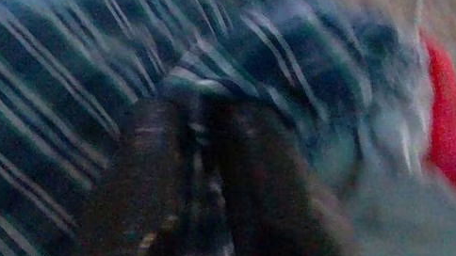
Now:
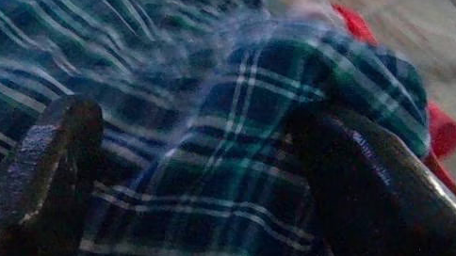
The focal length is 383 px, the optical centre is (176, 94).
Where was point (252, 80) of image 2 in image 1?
moved
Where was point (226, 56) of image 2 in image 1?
moved
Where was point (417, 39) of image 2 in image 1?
out of view
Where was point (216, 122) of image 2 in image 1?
moved
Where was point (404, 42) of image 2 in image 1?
out of view
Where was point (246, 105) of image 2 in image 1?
moved
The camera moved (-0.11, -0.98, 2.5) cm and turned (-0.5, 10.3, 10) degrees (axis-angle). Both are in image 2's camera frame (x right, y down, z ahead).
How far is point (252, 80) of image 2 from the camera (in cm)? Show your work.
Same point in image 1: it moved, so can't triangulate
Estimated depth ≈ 9.8 cm
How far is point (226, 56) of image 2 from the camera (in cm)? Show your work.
Same point in image 1: it moved, so can't triangulate
Estimated depth ≈ 11.2 cm
